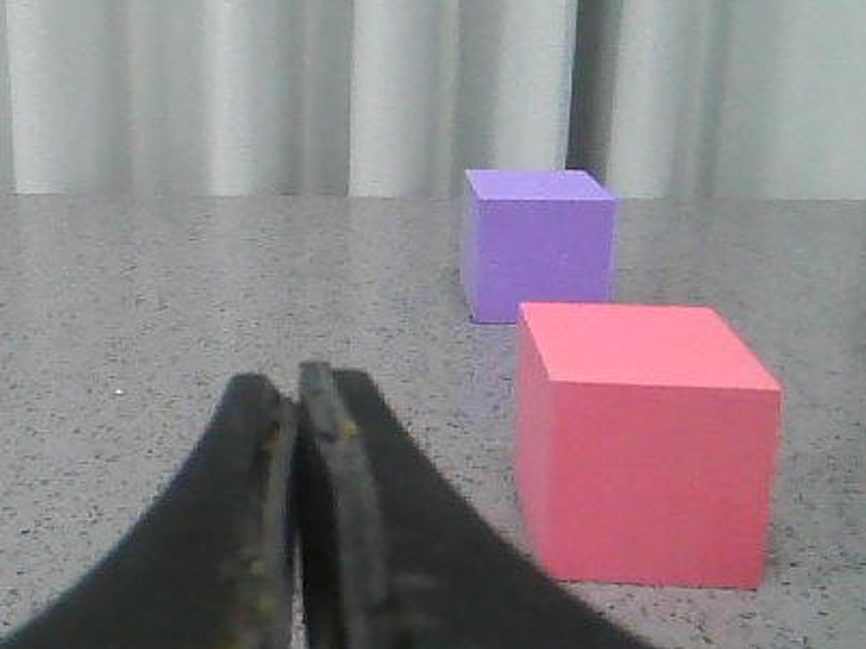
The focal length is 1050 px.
Suppose a toy car drives from the red-pink cube at (x=647, y=409) straight to the photo's right side. Does it have to cross the middle of the photo?
no
If a spotlight crossed the photo starting at the left edge, would it light the red-pink cube at (x=647, y=409) before or after lighting the centre?
after
